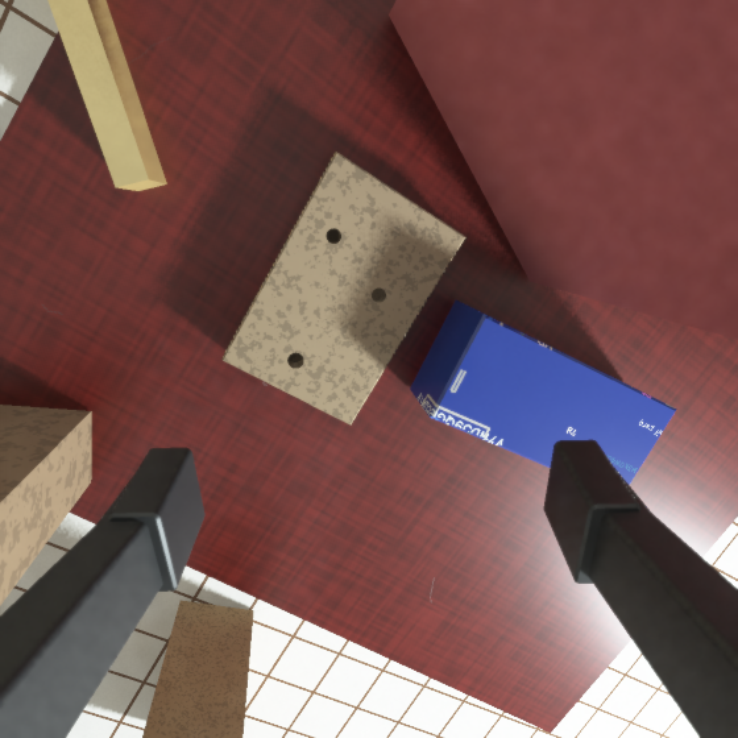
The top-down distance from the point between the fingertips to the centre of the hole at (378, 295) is 3.3 cm.
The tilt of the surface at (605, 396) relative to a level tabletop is 0 degrees.
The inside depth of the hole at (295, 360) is 0.7 cm.
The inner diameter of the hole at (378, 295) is 0.4 cm.
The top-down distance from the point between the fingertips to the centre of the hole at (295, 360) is 2.0 cm.
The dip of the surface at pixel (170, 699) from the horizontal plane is 90 degrees.
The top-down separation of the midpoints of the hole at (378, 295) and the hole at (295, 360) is 3.2 cm.
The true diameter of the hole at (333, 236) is 0.4 cm.
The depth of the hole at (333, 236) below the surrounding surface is 0.8 cm.
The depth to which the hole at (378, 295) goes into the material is 0.4 cm.
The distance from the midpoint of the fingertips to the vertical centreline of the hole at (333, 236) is 4.9 cm.
